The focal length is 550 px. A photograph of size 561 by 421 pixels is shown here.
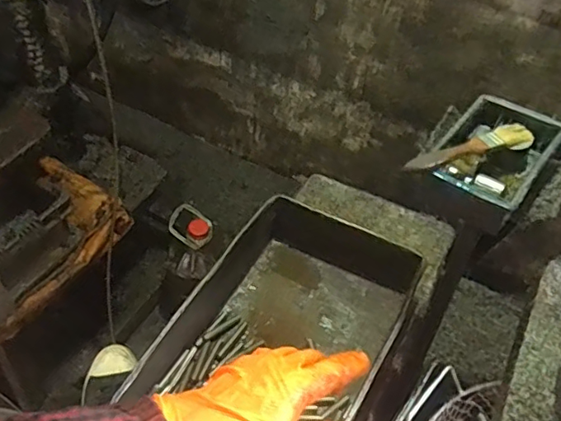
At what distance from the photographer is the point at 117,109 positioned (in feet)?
6.70

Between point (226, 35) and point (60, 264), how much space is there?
950 millimetres

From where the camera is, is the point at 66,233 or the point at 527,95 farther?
the point at 527,95

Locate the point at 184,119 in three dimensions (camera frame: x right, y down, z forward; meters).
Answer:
(-0.361, -0.344, 2.018)

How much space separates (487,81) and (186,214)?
2.580 ft

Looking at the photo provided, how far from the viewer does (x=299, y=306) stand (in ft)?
3.10

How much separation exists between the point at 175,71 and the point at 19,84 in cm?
95.9

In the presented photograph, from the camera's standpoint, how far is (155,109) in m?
2.01

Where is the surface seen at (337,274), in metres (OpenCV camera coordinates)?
(0.099, 0.114, 0.986)

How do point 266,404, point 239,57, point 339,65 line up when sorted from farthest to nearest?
point 239,57
point 339,65
point 266,404

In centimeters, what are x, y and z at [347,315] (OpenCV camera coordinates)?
(11.1, 17.6, 93.2)

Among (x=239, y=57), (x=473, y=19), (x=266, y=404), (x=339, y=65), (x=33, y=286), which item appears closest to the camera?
(x=266, y=404)

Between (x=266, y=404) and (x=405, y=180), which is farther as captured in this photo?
(x=405, y=180)

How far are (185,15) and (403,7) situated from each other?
74.8 centimetres

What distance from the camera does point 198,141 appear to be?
80.28 inches

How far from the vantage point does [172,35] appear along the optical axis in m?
1.80

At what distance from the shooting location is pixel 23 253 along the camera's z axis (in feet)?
3.29

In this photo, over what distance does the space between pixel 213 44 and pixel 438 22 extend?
0.77 metres

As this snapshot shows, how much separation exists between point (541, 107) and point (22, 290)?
3.977 ft

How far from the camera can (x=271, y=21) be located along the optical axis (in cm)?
155.6

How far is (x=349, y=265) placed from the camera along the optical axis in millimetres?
1140

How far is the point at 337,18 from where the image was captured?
1.42 meters

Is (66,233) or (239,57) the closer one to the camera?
(66,233)
